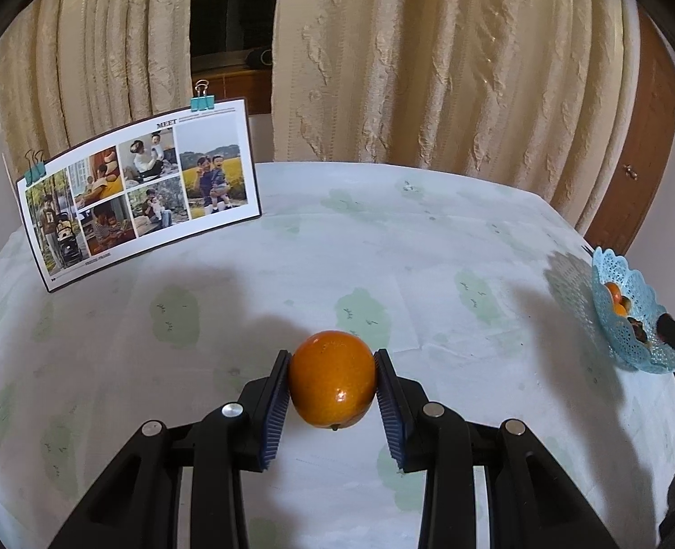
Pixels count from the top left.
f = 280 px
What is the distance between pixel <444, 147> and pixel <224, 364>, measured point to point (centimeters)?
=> 71.8
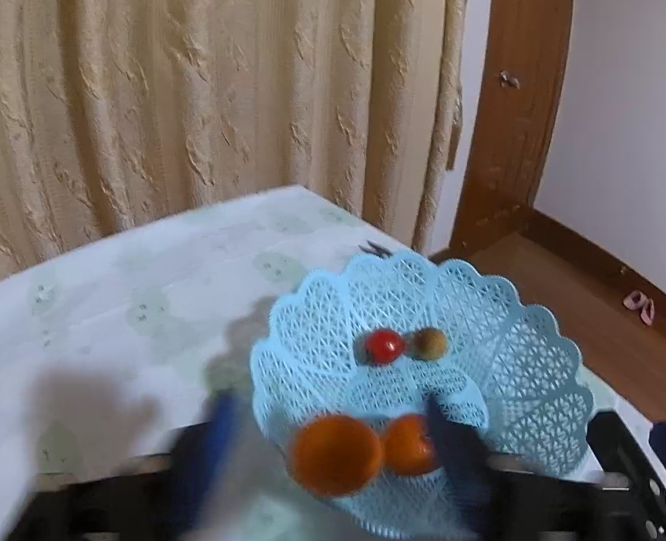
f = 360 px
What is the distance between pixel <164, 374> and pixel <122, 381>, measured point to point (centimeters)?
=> 3.6
